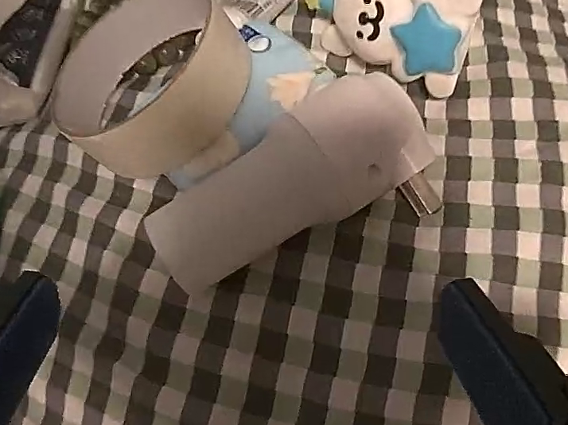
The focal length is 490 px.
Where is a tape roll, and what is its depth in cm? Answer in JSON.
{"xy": [194, 107], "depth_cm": 16.8}
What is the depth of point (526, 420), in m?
0.063
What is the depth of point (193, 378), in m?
0.150
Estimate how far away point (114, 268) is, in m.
0.177
